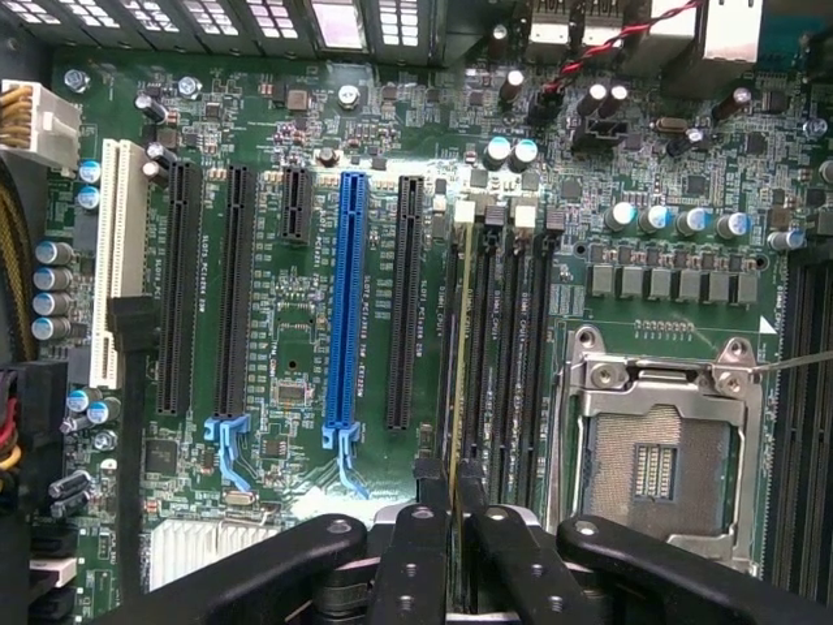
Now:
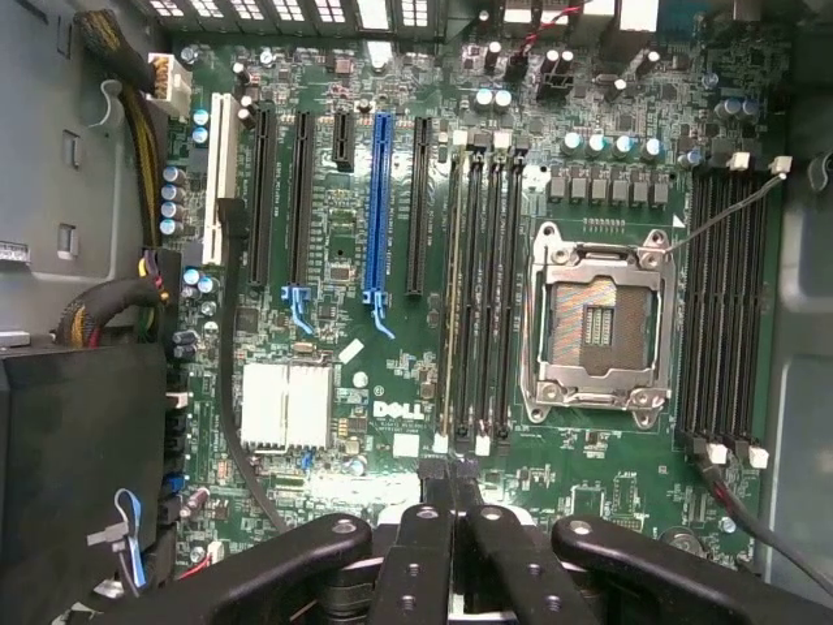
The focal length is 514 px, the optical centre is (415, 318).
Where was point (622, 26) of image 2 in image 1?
[707, 54]
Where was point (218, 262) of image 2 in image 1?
[111, 384]
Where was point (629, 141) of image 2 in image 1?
[703, 215]
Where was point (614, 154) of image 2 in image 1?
[680, 230]
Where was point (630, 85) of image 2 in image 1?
[703, 133]
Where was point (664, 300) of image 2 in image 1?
[747, 436]
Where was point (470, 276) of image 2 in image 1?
[476, 401]
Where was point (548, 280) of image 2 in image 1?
[587, 411]
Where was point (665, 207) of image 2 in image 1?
[750, 307]
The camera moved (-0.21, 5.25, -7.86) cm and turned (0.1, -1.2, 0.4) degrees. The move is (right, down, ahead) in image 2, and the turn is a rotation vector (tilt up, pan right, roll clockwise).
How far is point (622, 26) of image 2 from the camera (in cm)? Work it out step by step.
Same point in image 1: (707, 54)
Lens distortion: small
With the camera's turn undone = (707, 54) rotated by (-0.1, 1.2, -0.4) degrees = (719, 50)
Shift in x = 719 - 622 = 97 px
Pixels from centre = 719 - 415 = 304 px
Depth = (focal length * move right - pixels from centre * move ahead) / shift = (514 * (-0.21) - 304 * (-7.86)) / 97 = (-107.94 - (-2389.44)) / 97 = 2281.5 / 97 = 23.5 cm
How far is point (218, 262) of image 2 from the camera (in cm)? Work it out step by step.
Same point in image 1: (111, 384)
Lens distortion: small
With the camera's turn undone = (111, 384) rotated by (-0.1, 1.2, -0.4) degrees = (126, 386)
Shift in y = 386 - 262 = 124 px
Pixels from centre = 386 - 318 = 68 px
Depth = (focal length * move down - pixels from centre * move ahead) / shift = (514 * 5.25 - 68 * (-7.86)) / 124 = (2698.5 - (-534.48)) / 124 = 3232.98 / 124 = 26.1 cm
